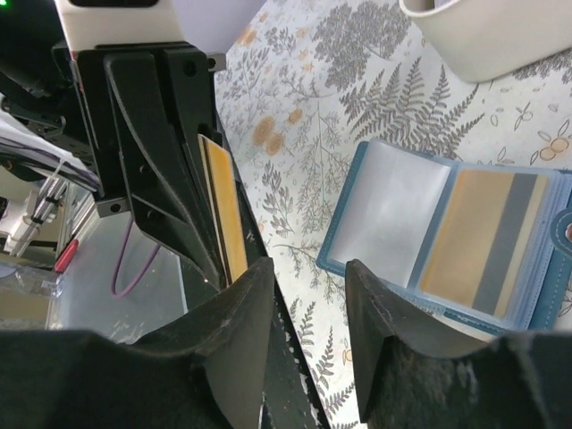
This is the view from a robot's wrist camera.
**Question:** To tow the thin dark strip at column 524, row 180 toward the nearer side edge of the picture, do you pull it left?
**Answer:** no

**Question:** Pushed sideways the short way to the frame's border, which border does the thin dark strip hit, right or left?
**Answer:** right

